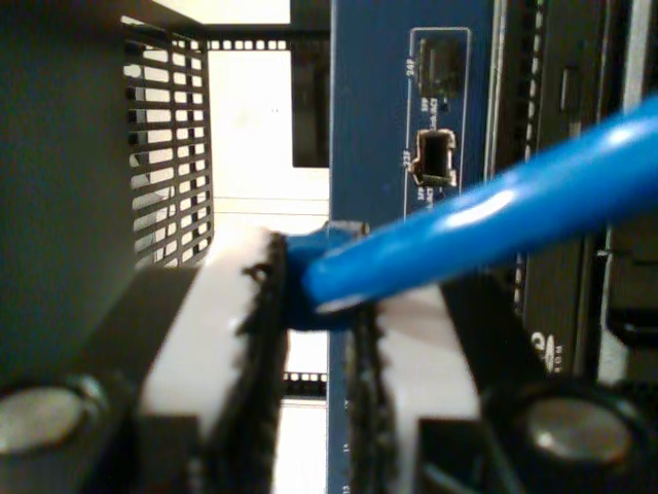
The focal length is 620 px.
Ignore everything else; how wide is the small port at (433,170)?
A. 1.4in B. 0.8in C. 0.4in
C
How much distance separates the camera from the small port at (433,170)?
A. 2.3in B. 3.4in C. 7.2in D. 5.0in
C
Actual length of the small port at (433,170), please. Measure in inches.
0.6in
